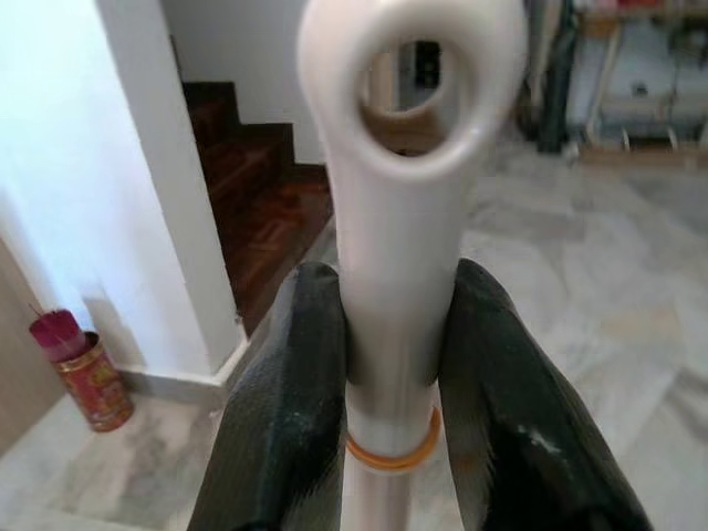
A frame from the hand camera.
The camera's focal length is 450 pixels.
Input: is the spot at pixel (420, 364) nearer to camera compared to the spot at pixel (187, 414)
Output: yes
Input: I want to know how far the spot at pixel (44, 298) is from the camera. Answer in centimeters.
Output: 101.9 cm
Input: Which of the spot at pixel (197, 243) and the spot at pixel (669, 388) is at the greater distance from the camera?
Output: the spot at pixel (669, 388)
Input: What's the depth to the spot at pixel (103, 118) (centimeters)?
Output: 73.4 cm
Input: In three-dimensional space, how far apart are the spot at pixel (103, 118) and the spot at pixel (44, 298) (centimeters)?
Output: 51.6 cm
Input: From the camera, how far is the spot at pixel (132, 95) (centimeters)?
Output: 70.3 cm
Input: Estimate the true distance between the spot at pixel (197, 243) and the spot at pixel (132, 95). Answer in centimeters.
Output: 29.4 cm
